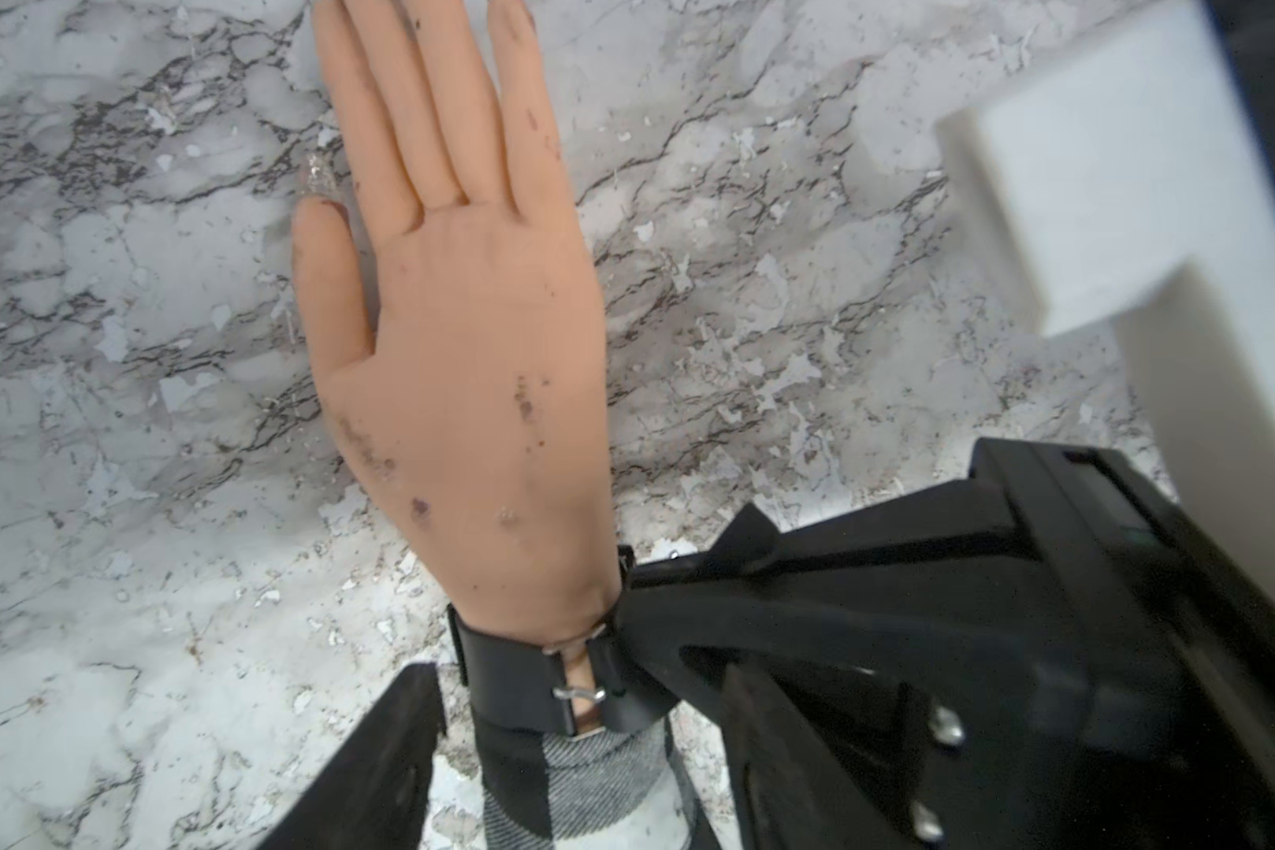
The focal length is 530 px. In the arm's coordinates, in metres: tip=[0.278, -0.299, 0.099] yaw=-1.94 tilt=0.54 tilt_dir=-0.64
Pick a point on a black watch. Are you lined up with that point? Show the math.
Black watch: at (525, 694)
Where the gripper would land: (536, 556)
Offset right in the picture ≈ -0.007 m
Offset up in the picture ≈ -0.018 m
Picture right, in the arm's axes = (cos(yaw), sin(yaw)) = (cos(-1.94), sin(-1.94)) = (-0.361, -0.933)
Picture up, in the arm's axes = (-sin(yaw), cos(yaw)) = (0.933, -0.361)
Move = offset right × picture right + offset up × picture up = -0.007 × (-0.361, -0.933) + (-0.018) × (0.933, -0.361) = (-0.014, 0.013) m
New position = tip + move = (0.278, -0.299) + (-0.014, 0.013) = (0.264, -0.286) m
Length of the move = √((-0.014)² + 0.013²) = 0.019 m
Lined up (within 0.02 m)? 0.019 < 0.02, so yes
